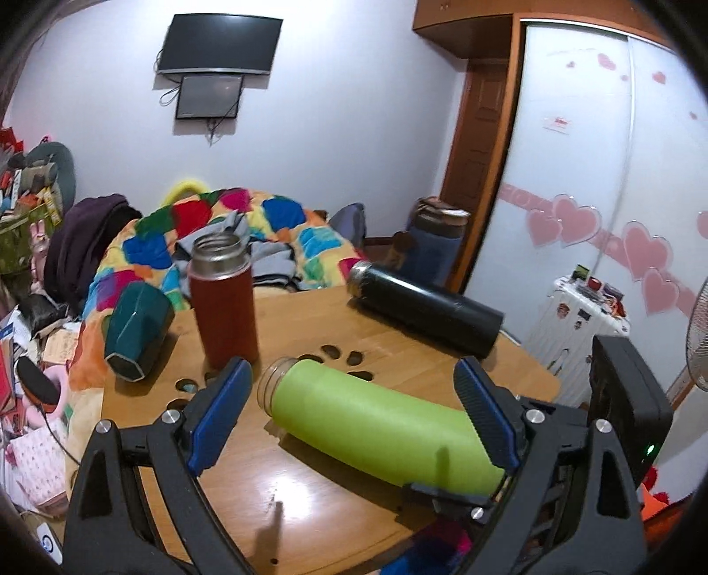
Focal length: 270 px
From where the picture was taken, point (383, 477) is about 14.4 centimetres away.
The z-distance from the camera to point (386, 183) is 226.4 centimetres.
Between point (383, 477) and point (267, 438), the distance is 10.4 centimetres.
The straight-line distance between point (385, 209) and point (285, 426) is 238.9 centimetres.
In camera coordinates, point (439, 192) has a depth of 256.7 centimetres.
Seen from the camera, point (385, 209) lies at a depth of 240.0 centimetres.
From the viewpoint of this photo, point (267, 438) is 19.3 centimetres away.
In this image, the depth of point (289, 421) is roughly 17.2 centimetres.
